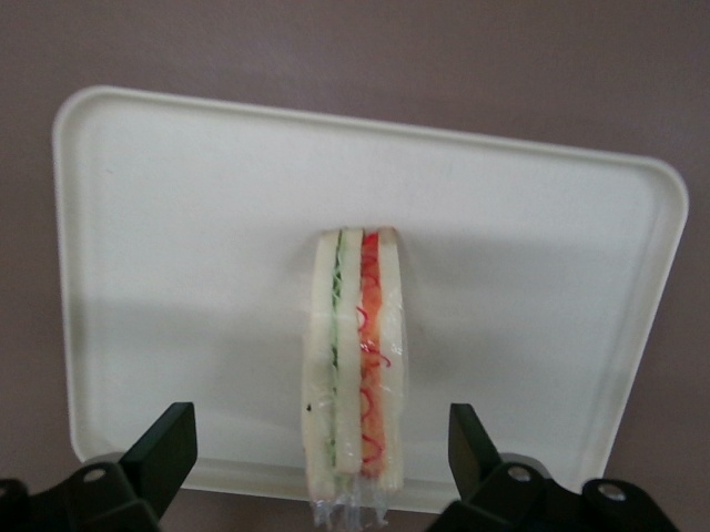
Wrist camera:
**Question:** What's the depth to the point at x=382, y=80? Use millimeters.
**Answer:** 249 mm

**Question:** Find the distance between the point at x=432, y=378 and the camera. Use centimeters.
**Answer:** 29.7 cm

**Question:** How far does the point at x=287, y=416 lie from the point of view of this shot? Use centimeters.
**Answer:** 30.5 cm

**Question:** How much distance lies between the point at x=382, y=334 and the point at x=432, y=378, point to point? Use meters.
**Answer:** 0.096 m

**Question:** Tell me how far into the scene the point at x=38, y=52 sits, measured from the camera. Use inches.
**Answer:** 9.6 in

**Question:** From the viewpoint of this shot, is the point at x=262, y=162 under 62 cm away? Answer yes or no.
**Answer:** yes

